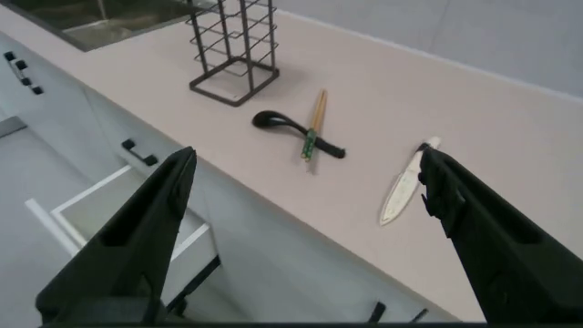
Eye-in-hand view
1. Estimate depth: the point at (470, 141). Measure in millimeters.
505 millimeters
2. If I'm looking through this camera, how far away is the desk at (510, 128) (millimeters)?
545 millimeters
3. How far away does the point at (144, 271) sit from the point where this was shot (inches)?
3.0 inches
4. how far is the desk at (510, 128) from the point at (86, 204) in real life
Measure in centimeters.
96.1 centimeters
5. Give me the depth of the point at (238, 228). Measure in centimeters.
54.7 centimeters
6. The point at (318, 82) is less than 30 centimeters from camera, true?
No
